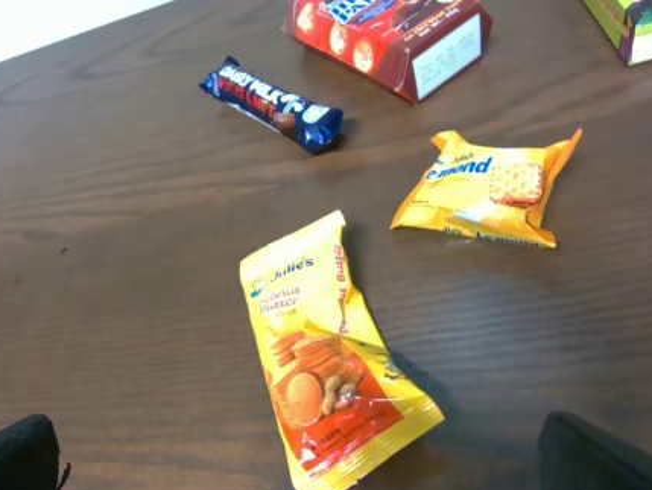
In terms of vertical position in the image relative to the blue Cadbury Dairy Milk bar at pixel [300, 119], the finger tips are further down.
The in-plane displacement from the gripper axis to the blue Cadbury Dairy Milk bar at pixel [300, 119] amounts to 0.4 centimetres right and 2.9 centimetres up.
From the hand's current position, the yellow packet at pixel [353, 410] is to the right.
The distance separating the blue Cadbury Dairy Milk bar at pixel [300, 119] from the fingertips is 25.3 centimetres.
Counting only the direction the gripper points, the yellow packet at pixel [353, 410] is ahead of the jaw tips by 8.2 centimetres.
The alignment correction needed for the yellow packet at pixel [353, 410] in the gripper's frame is 2.4 centimetres right and 5.8 centimetres down.
